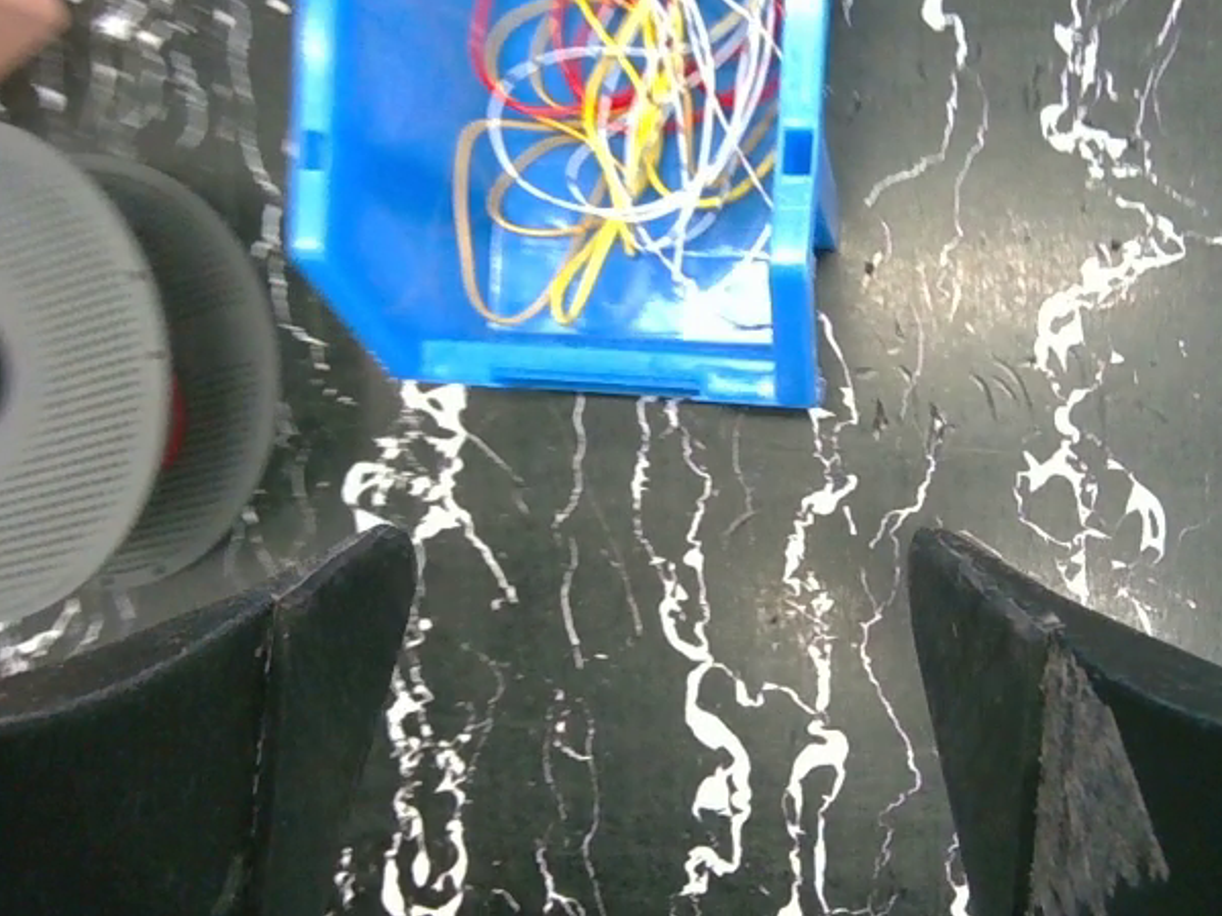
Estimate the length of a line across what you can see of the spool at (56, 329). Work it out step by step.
Real size ~ 17.0 cm
Edges: (56, 151), (56, 600)
Apparent size = 600 - 151 = 449 px
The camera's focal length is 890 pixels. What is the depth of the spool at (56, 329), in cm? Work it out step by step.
Depth = focal length * real size / apparent size = 890 * 17.0 / 449 = 33.7 cm
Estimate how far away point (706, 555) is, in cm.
35.4
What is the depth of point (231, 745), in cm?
9.0
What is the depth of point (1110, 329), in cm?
31.8
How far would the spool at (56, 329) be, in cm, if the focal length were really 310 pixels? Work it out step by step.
Depth = focal length * real size / apparent size = 310 * 17.0 / 449 = 11.7 cm
